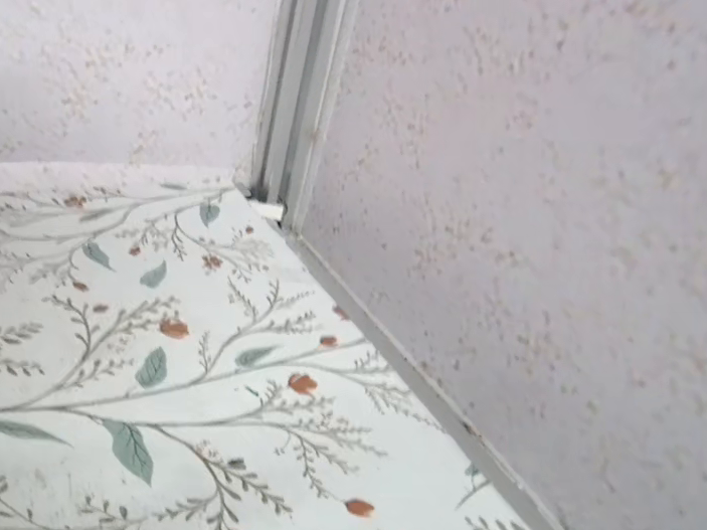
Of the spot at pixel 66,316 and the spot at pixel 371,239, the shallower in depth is the spot at pixel 66,316.
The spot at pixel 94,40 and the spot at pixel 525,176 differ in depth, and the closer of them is the spot at pixel 525,176.
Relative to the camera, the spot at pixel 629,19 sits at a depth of 0.354 m.
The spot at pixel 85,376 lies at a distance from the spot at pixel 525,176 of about 0.251 m.
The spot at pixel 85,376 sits 0.304 m from the camera.
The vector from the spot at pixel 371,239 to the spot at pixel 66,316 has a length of 0.237 m.
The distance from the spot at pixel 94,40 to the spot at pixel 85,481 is 0.319 m.
